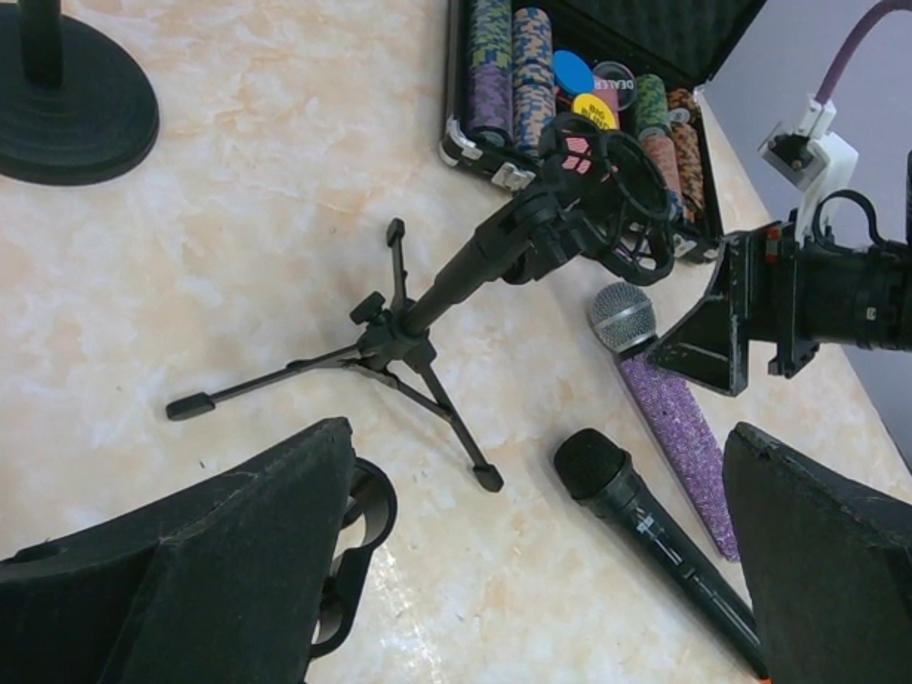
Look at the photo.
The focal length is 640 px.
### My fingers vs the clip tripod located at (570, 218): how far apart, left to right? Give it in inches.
0.7 in right

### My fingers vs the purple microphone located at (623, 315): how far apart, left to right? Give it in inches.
2.9 in right

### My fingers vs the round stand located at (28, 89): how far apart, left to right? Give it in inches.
10.5 in left

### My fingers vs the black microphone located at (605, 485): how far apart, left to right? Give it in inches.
1.9 in right

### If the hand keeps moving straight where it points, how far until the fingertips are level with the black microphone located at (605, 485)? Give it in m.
0.127 m

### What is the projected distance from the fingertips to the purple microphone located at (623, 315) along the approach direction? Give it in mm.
276 mm

